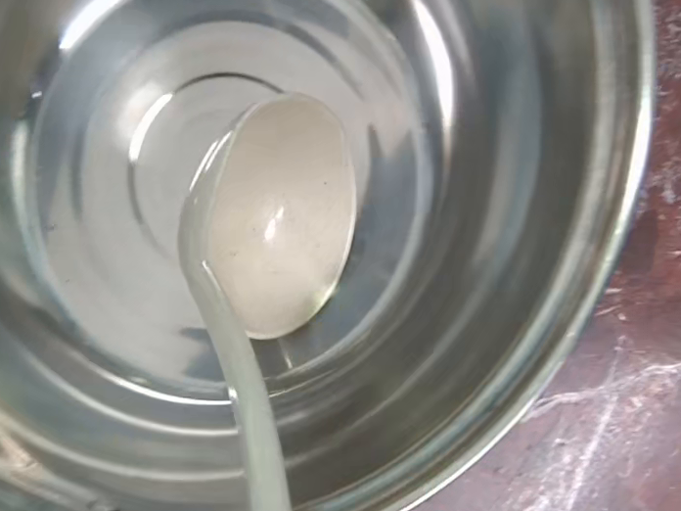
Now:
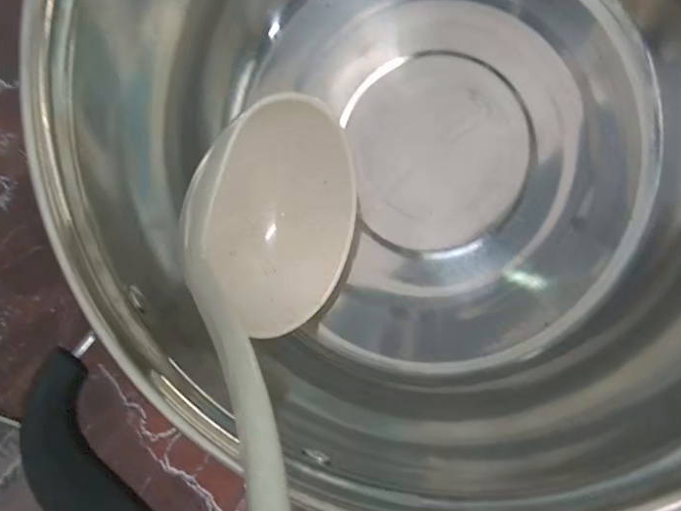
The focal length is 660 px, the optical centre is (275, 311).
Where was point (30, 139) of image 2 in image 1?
out of view
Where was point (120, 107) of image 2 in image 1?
out of view
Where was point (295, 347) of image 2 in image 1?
[108, 388]
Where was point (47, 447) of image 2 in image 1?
out of view
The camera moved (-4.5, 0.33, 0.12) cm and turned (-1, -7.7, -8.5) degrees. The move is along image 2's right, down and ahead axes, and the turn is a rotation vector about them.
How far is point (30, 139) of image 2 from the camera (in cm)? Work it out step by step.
Match in image 1: out of view, so can't triangulate
Estimated depth ≈ 19.7 cm
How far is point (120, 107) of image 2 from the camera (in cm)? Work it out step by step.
Match in image 1: out of view, so can't triangulate
Estimated depth ≈ 22.6 cm
